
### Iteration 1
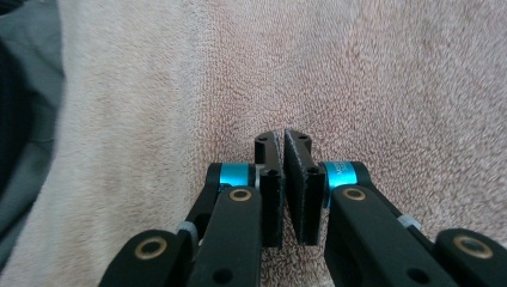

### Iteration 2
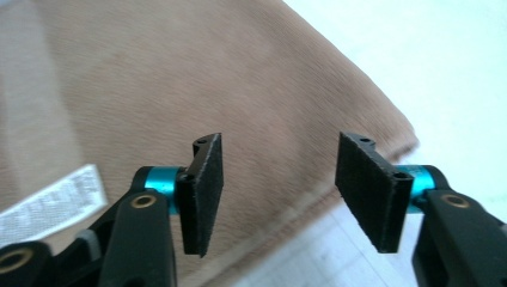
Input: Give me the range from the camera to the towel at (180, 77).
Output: ~20.8 cm
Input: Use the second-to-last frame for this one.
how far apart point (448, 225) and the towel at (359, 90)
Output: ~7.7 cm
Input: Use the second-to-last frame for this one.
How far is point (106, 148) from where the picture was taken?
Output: ~14.6 cm
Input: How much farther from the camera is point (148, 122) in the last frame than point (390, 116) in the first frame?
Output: 5.2 cm
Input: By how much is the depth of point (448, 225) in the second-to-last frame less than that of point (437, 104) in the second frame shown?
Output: 6.0 cm
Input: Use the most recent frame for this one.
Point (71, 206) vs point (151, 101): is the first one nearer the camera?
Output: yes
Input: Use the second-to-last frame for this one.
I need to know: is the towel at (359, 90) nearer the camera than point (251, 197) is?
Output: no
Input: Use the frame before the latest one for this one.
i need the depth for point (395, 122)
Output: ~13.7 cm
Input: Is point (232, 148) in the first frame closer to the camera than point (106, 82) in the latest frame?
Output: yes
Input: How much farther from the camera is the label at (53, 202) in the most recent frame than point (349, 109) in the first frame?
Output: 2.8 cm
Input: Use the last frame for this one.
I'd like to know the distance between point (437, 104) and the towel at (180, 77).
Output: ~18.8 cm
